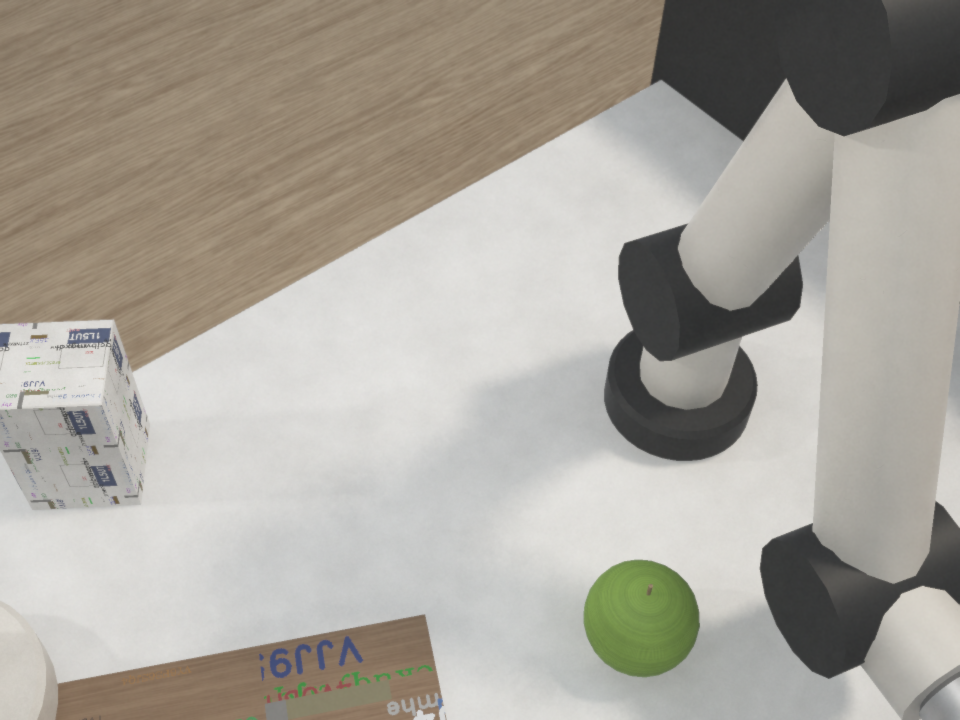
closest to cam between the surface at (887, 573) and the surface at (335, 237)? The surface at (887, 573)
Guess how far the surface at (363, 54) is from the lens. 254 cm
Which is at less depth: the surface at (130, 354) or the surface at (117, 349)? The surface at (117, 349)
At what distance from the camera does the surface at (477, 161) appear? 235 cm
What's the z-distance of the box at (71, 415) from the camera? 71 cm
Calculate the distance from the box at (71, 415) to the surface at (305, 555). 17 cm
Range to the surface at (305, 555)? 78 cm
